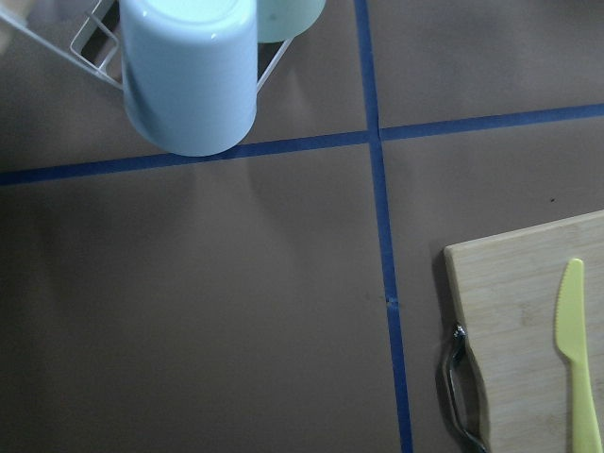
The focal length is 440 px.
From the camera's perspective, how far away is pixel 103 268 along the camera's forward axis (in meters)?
0.338

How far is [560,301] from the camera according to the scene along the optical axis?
340mm

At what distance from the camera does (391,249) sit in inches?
13.62

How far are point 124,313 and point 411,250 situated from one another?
229 mm

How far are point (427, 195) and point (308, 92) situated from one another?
122 mm

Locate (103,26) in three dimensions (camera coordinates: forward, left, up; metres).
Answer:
(0.316, 0.144, 0.146)

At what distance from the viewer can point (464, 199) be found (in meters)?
0.345

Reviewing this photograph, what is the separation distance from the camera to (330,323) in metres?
0.348

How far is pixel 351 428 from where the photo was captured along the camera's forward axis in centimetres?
35.4

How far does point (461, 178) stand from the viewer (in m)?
0.344

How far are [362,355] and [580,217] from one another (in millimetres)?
202

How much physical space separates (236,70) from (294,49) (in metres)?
0.147

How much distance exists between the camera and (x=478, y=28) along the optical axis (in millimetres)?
338

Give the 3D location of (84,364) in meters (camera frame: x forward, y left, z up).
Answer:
(0.341, 0.170, -0.106)

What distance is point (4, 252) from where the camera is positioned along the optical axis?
334mm

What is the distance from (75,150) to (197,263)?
12.5 centimetres

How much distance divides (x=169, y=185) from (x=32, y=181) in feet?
0.337

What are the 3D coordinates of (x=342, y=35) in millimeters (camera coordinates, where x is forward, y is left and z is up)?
(334, -30, 148)
